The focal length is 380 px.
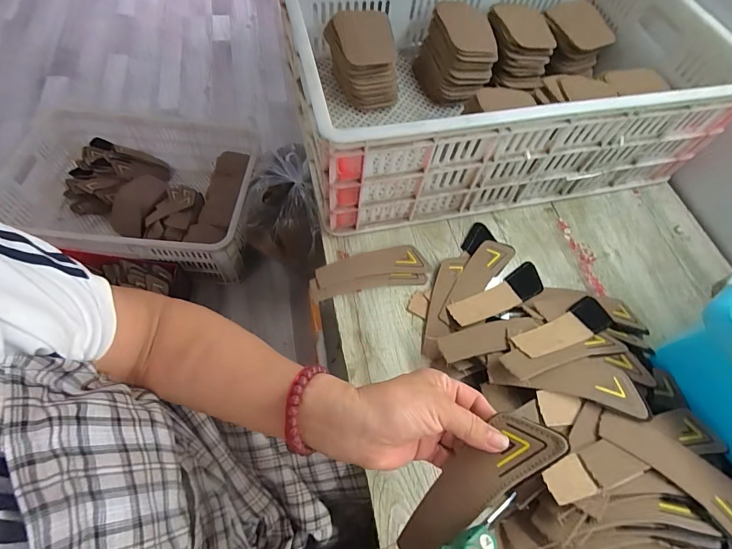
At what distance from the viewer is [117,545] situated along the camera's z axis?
0.19 metres

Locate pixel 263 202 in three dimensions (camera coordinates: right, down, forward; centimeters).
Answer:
(-24.3, -17.0, 90.5)

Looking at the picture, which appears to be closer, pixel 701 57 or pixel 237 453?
pixel 237 453

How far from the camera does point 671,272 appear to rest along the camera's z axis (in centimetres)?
57.4

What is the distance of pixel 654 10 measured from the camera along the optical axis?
25.96 inches

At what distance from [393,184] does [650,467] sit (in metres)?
0.40

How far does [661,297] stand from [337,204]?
0.48 meters

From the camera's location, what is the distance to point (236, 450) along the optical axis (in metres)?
0.42

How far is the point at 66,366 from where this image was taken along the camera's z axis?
22.0cm

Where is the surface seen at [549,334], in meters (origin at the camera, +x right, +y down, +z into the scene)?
(0.213, 0.069, 0.442)

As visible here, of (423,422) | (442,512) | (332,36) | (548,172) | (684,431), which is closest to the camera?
(423,422)

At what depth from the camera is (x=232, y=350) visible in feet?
0.99

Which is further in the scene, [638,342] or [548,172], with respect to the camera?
[548,172]

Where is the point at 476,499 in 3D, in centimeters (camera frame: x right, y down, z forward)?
(8.1, 16.4, 27.9)

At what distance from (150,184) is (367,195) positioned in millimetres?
976

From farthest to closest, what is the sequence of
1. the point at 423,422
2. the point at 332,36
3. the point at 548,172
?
the point at 332,36 → the point at 548,172 → the point at 423,422

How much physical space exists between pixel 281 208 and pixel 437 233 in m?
0.48

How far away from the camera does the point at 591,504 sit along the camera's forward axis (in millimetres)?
357

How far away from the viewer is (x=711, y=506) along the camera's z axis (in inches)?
13.90

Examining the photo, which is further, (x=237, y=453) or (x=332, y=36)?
(x=332, y=36)

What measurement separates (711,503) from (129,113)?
5.095ft

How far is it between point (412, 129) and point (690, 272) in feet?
1.66

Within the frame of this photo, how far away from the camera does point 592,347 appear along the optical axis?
1.430 feet
